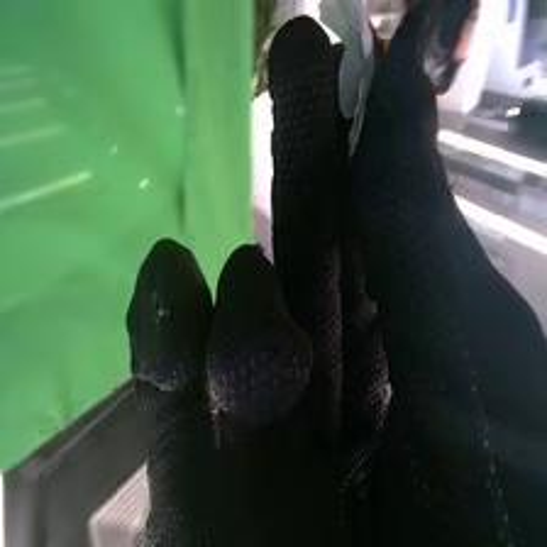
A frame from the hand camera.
Operator: Could you estimate how far the point at [50, 418] is from the camera? Reply in plain English.
Robot: The camera sees the point at [50, 418] at a depth of 1.146 m.
Operator: So which is further, the point at [10, 184] or the point at [162, 216]? Reply in plain English.
Robot: Seen from the camera, of the point at [10, 184] and the point at [162, 216] the further one is the point at [162, 216].
Operator: Could you work out the distance between the point at [10, 184] and the point at [142, 230]? Reply in plain English.
Robot: In the real scene, the point at [10, 184] and the point at [142, 230] are separated by 0.420 m, point to point.
Operator: Of the point at [142, 230] and the point at [101, 84], which is a longer way from the camera? Reply in plain English.
Robot: Of the pair the point at [142, 230] and the point at [101, 84], the one farther out is the point at [142, 230].
Operator: Estimate depth: the point at [142, 103]. Reply in plain English.
Robot: In camera coordinates, the point at [142, 103] has a depth of 1.077 m.
Operator: Estimate the distance between the camera and the point at [103, 194]. Reply in plain English.
Robot: In camera coordinates, the point at [103, 194] has a depth of 1.075 m.
